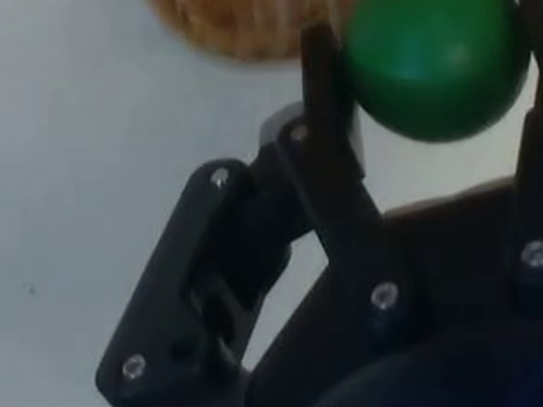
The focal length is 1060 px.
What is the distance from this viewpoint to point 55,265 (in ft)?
1.505

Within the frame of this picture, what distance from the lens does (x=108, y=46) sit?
1.278 ft

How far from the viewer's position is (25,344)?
490mm

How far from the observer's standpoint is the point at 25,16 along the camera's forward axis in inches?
15.11

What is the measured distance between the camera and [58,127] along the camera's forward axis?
1.356ft

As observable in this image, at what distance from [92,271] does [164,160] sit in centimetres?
6.9

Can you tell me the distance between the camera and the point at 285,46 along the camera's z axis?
31.8cm

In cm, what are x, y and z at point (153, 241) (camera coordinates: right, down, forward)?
(-4.9, 1.6, 44.8)

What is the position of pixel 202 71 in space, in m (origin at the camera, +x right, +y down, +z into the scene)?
(-0.025, -0.049, 0.395)

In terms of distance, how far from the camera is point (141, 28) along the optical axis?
385mm

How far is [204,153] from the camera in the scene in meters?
0.418

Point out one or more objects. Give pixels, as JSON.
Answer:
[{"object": "ball", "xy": [436, 48]}]
